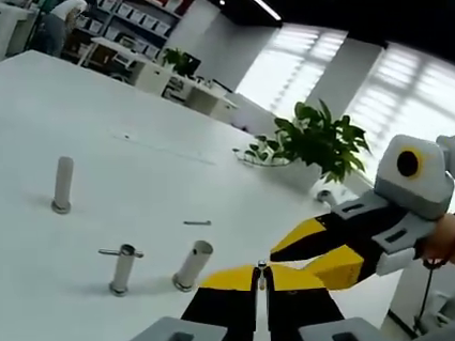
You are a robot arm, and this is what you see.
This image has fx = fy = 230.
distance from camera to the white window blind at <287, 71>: 363.8 centimeters
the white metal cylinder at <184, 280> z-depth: 21.2 centimeters
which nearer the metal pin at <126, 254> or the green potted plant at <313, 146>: The metal pin
